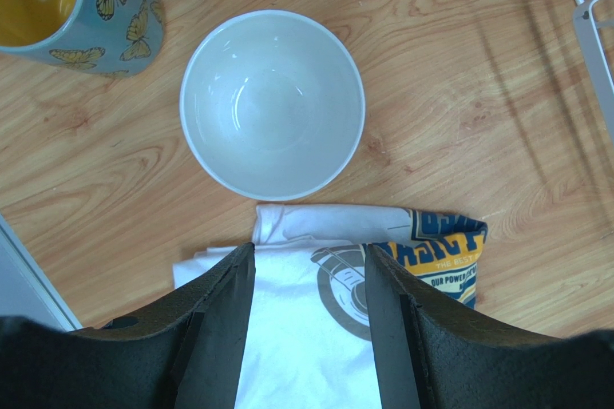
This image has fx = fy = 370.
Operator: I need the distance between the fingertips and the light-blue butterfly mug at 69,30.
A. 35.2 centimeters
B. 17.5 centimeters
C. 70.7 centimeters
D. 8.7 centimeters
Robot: B
